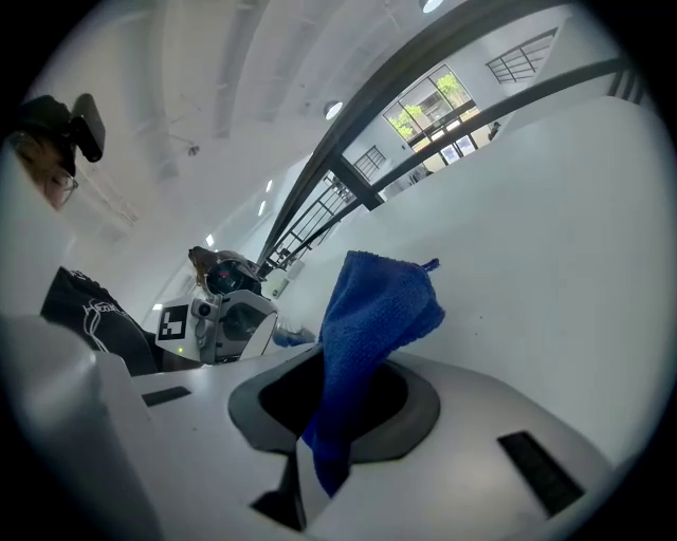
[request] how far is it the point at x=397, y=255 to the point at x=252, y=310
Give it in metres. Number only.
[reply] 0.226
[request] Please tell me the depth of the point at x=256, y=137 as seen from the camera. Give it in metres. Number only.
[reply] 2.957
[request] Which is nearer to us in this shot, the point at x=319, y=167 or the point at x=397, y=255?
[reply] point at x=397, y=255
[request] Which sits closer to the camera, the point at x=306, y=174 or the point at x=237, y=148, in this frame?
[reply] point at x=306, y=174
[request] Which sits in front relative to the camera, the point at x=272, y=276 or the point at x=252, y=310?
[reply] point at x=252, y=310
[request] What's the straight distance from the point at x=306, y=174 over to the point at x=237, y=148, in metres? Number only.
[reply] 3.885
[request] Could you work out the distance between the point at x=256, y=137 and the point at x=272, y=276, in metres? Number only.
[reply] 4.251
